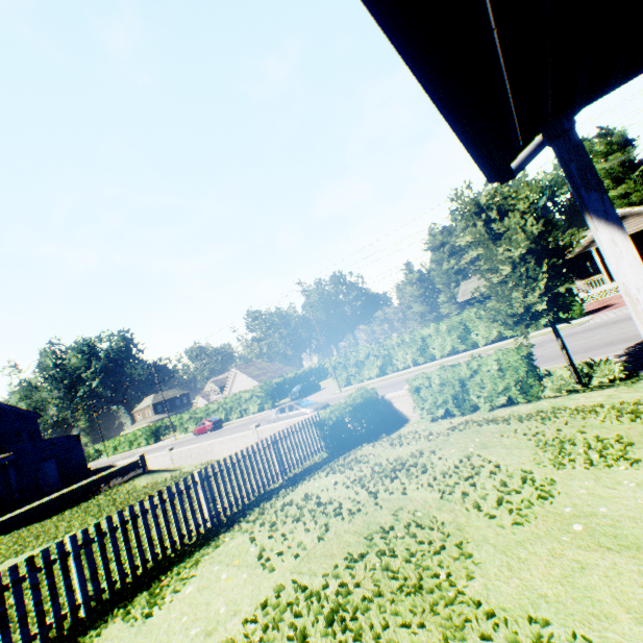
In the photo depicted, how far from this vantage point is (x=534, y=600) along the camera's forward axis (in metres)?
3.24

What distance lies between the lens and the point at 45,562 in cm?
518

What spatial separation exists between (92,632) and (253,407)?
129 ft

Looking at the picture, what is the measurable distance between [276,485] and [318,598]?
6.02m

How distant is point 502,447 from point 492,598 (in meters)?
3.58

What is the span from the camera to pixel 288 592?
4.04 metres

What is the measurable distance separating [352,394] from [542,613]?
11.5 m

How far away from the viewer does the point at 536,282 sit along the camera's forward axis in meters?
9.13

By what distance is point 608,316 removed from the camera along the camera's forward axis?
66.5 feet

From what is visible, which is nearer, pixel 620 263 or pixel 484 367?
pixel 620 263

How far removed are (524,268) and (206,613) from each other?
1027 centimetres

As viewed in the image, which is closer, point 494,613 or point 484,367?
point 494,613

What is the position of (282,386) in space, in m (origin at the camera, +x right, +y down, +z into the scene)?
(-6.34, 10.72, 55.01)

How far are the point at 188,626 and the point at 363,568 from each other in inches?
89.3

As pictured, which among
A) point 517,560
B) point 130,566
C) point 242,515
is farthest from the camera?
point 242,515

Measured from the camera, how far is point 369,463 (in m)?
8.44

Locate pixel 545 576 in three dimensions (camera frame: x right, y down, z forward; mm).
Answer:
(2319, 2647, 3449)

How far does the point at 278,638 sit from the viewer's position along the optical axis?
3.38 m

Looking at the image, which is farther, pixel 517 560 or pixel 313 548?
pixel 313 548

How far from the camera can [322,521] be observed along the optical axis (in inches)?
220

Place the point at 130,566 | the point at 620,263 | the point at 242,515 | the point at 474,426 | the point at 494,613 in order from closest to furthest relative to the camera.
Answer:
the point at 620,263
the point at 494,613
the point at 130,566
the point at 242,515
the point at 474,426

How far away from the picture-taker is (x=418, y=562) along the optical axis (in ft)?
13.5

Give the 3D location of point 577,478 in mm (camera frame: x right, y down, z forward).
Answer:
(3842, 2364, 4985)
